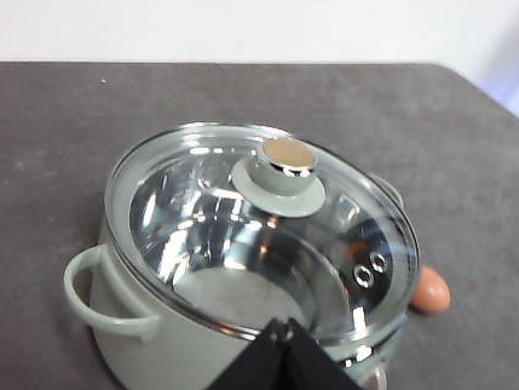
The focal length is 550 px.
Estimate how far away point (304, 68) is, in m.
0.96
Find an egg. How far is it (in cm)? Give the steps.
Position in the image: (431, 298)
Edge pixels: (426, 313), (439, 275)
Apparent span = sqrt((439 - 426)^2 + (313 - 275)^2) = 40 px
Physical span: about 4.2 cm
Distance from the camera = focal length * physical span / apparent span = 550 * 4.2 / 40 = 57.8 cm
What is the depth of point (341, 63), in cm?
102.6
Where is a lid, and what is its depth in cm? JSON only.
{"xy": [244, 224], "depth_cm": 51.3}
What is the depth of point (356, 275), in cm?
47.7
